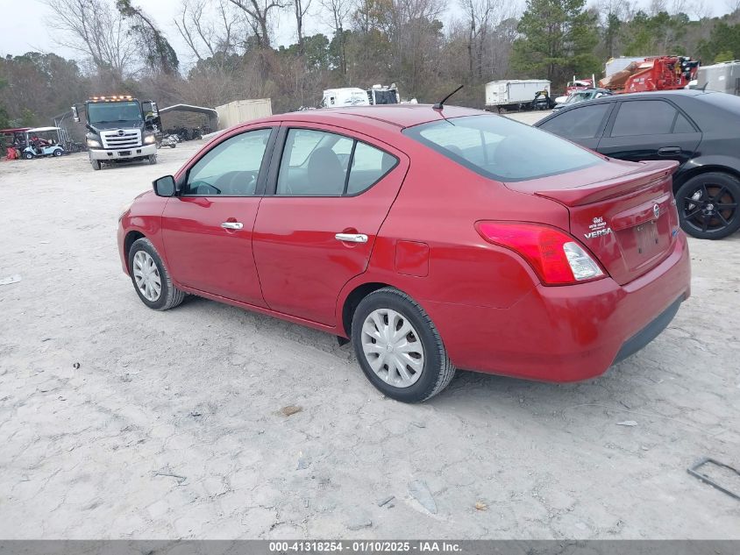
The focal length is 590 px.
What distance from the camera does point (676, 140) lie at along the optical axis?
645 centimetres

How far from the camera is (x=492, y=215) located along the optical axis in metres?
2.93

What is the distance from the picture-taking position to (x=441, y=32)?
212 feet

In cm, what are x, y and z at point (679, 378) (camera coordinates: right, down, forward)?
(189, 62, 362)

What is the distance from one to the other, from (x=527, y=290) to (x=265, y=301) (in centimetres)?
205

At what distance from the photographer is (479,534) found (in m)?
2.50

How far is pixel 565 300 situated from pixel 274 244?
77.7 inches

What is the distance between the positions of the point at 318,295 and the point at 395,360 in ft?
2.25

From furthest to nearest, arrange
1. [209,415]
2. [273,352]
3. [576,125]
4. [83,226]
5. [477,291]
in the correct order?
[83,226], [576,125], [273,352], [209,415], [477,291]

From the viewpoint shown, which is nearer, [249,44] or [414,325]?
[414,325]

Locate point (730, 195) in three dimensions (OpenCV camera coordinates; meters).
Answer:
(3.80, -0.87, 6.21)

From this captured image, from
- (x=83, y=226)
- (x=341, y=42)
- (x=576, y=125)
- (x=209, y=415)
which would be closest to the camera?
(x=209, y=415)

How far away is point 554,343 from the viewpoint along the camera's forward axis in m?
2.81

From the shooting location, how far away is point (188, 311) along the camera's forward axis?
543 centimetres

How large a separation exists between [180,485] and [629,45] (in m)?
70.4

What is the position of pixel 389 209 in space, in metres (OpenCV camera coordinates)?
(0.11, -0.38, 3.32)

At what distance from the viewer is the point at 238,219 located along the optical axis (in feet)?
13.7

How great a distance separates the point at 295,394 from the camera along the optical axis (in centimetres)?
378

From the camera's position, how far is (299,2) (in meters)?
60.4

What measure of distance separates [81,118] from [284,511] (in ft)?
80.2

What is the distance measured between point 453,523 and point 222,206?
9.19 ft

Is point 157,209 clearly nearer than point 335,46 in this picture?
Yes

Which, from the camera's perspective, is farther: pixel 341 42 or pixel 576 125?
pixel 341 42
